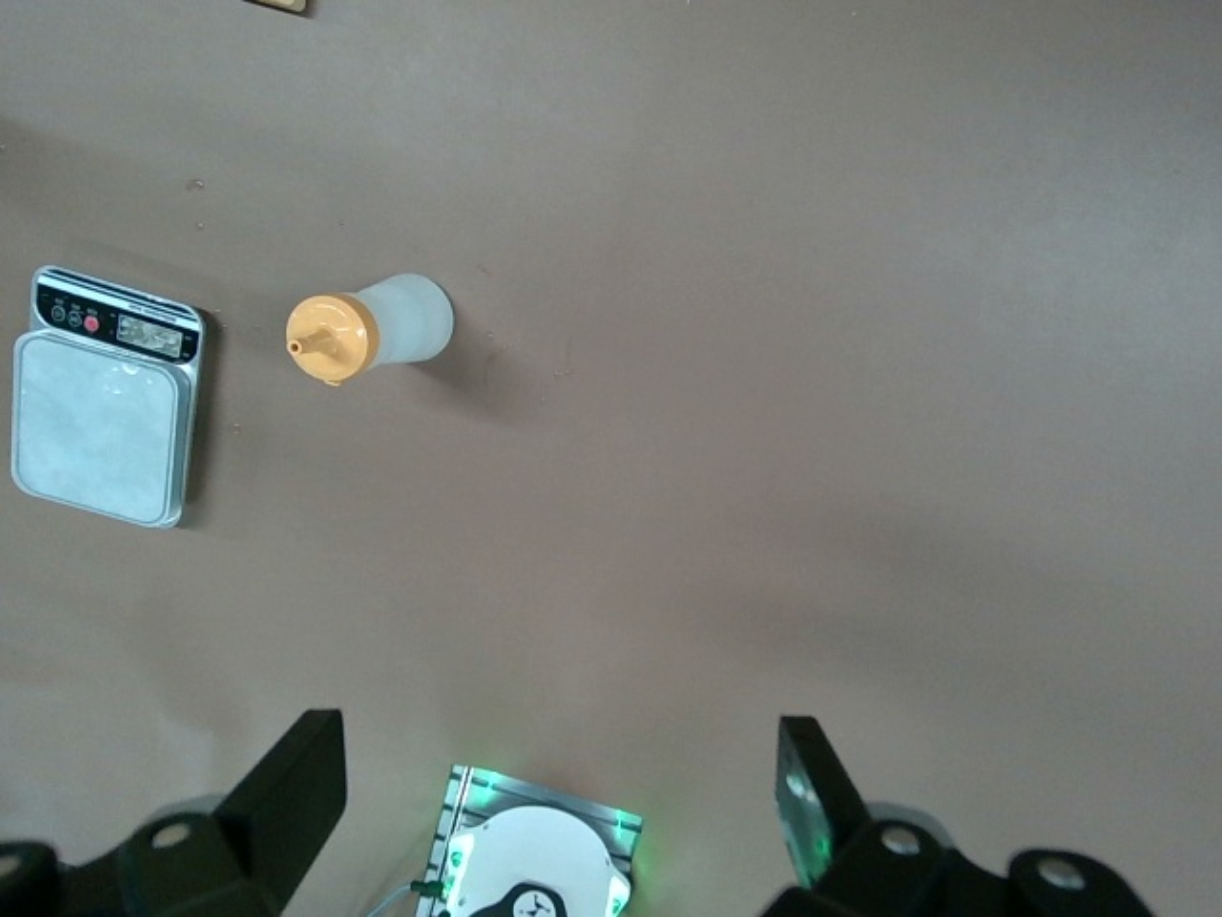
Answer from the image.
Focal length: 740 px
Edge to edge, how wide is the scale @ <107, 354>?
About 151 millimetres
